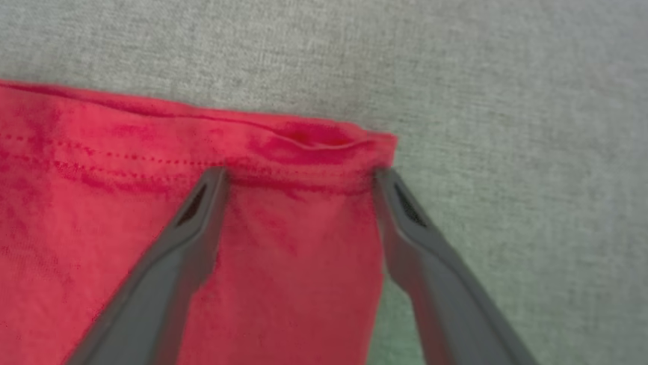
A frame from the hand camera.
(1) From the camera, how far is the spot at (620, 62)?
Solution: Depth: 132 millimeters.
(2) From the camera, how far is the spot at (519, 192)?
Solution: Depth: 120 millimeters.
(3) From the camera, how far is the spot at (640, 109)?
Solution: Depth: 130 millimeters.
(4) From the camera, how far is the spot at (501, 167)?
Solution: Depth: 121 millimeters.
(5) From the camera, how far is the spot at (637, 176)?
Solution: Depth: 125 millimeters.
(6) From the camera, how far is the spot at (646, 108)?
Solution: Depth: 130 millimeters.
